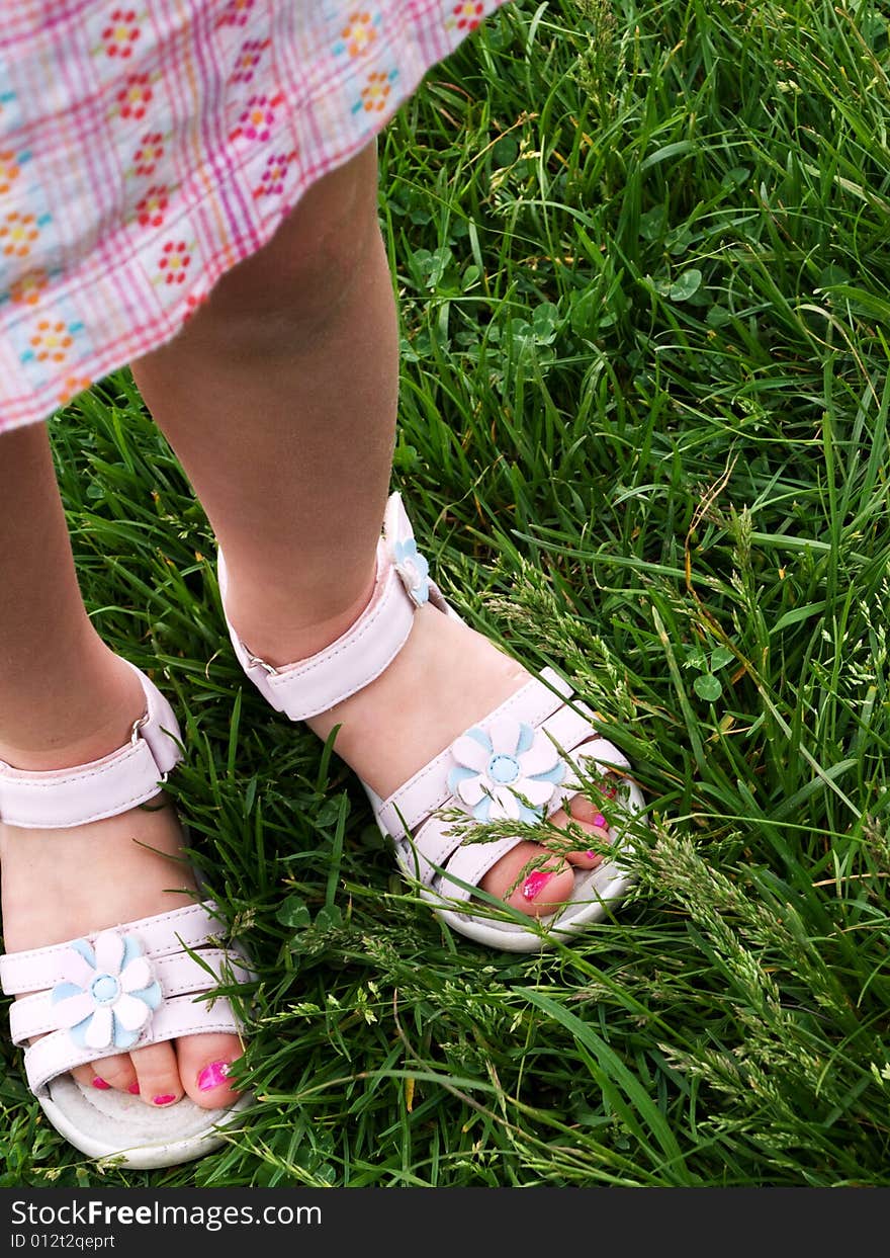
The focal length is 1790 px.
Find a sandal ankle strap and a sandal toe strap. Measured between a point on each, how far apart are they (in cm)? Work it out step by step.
Sandal ankle strap: at (357, 640), depth ≈ 46.7 cm
Sandal toe strap: at (161, 1029), depth ≈ 46.5 cm
Offset in the image plane ≈ 11.3 cm
Depth offset = 46.7 - 46.5 = 0.2 cm
Distance = sqrt(offset in the image plane^2 + depth offset^2) = sqrt(11.3^2 + 0.2^2) = 11.3 cm
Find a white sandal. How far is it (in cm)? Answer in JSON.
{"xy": [470, 765], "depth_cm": 47.7}
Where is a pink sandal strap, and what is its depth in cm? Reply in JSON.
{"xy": [475, 782], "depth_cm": 47.5}
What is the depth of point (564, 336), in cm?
55.2
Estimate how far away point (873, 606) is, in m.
0.489
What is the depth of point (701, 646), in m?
0.492
